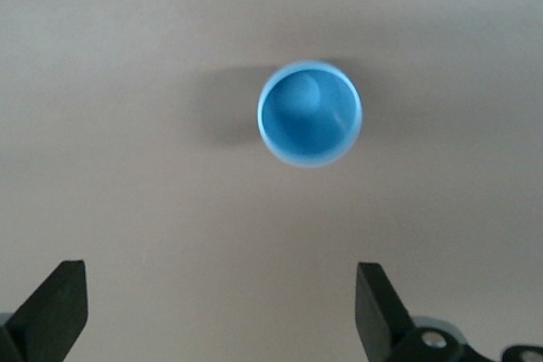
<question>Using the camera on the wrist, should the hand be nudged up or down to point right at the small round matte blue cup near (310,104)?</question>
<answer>Up.</answer>
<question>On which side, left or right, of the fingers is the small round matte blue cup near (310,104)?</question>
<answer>Right.</answer>
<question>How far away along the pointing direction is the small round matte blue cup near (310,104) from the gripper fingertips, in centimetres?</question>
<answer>Around 28.3cm.</answer>
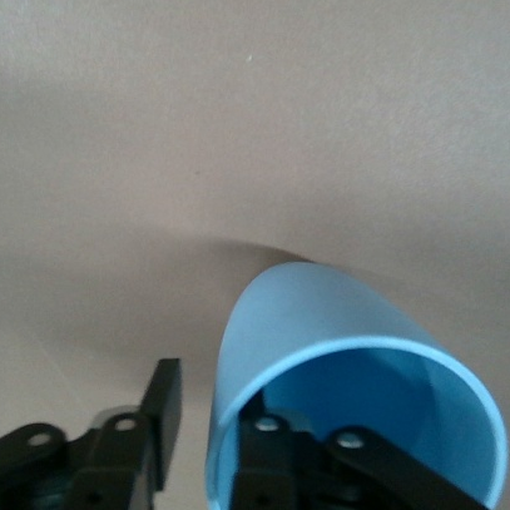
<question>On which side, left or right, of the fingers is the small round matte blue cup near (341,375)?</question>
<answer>Right.</answer>
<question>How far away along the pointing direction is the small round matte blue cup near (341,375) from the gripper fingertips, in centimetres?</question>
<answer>Around 4.6cm.</answer>
